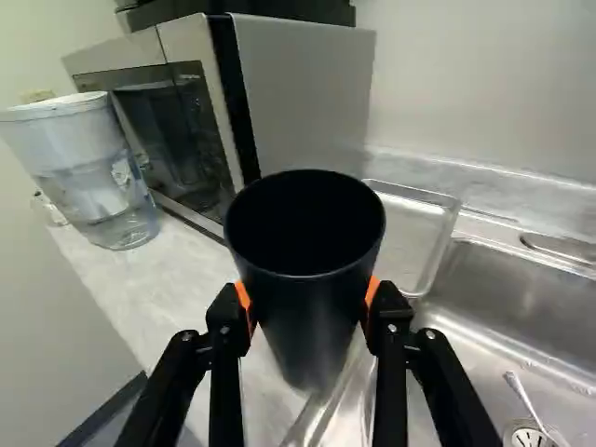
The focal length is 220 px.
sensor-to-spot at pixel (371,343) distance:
13.2 cm
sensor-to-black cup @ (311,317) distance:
10.6 cm
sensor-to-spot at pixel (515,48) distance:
35.9 cm
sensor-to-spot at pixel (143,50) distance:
25.2 cm
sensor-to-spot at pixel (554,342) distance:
39.4 cm
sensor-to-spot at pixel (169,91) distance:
26.5 cm
